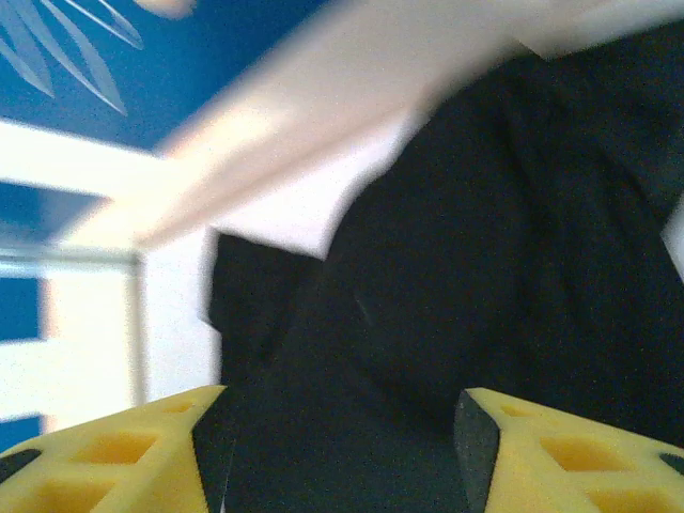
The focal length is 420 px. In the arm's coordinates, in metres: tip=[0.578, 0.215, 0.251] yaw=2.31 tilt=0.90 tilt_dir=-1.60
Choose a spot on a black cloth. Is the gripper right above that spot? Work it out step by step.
Black cloth: pixel (502, 264)
Where the gripper would land: (581, 342)
Gap right in the image ≈ -0.043 m
Gap up in the image ≈ 0.048 m
Image right, in the arm's axes = (cos(yaw), sin(yaw)) = (cos(2.31), sin(2.31)) = (-0.674, 0.739)
Image up, in the arm's axes = (-sin(yaw), cos(yaw)) = (-0.739, -0.674)
Move = gap right × image right + gap up × image up = -0.043 × (-0.674, 0.739) + 0.048 × (-0.739, -0.674) = (-0.006, -0.064) m
Goal = tip + move = (0.578, 0.215) + (-0.006, -0.064) = (0.572, 0.151) m
Distance to move = √((-0.006)² + (-0.064)²) = 0.064 m
Lined up (within 0.02 m)? 0.064 ≥ 0.02, so no
